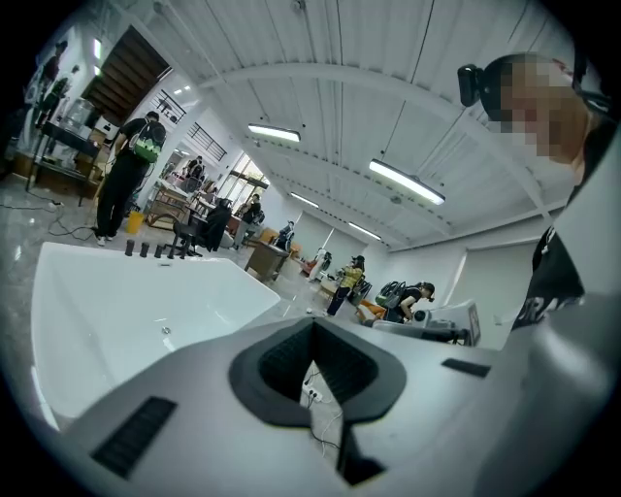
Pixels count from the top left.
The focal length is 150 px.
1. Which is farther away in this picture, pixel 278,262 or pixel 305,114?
pixel 278,262
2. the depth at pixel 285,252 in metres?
3.05
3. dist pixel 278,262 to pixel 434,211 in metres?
3.30
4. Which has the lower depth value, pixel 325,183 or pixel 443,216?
pixel 443,216
